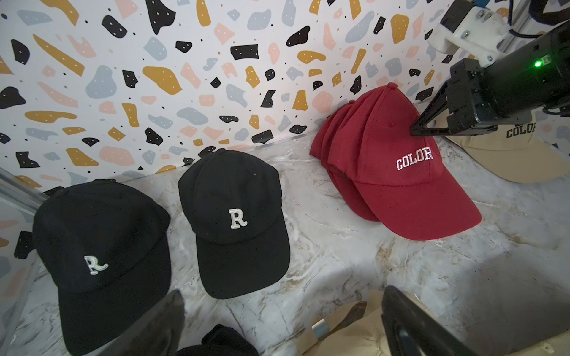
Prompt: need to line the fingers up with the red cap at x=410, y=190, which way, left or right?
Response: Right!

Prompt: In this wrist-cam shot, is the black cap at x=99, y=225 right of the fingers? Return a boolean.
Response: False

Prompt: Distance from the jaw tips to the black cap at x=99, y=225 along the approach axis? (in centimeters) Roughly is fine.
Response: I'd say 18 centimeters.

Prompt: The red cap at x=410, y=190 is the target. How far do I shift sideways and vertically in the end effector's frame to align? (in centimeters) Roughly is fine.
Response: It's 20 centimeters right and 6 centimeters down in the gripper's frame.

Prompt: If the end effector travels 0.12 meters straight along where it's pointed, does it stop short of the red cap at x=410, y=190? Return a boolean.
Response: True

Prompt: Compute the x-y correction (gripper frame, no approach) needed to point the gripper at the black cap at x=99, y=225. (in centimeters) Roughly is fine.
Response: Go 28 centimeters left and 10 centimeters down.

